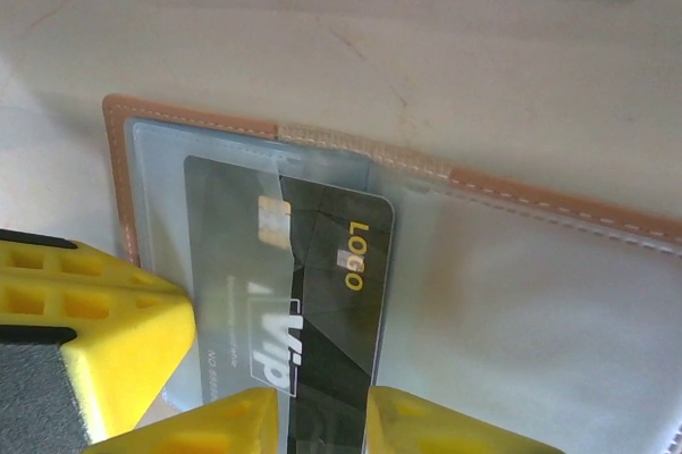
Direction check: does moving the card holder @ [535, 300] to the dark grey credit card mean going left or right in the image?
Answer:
Left.
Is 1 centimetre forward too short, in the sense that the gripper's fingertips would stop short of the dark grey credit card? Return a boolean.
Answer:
True
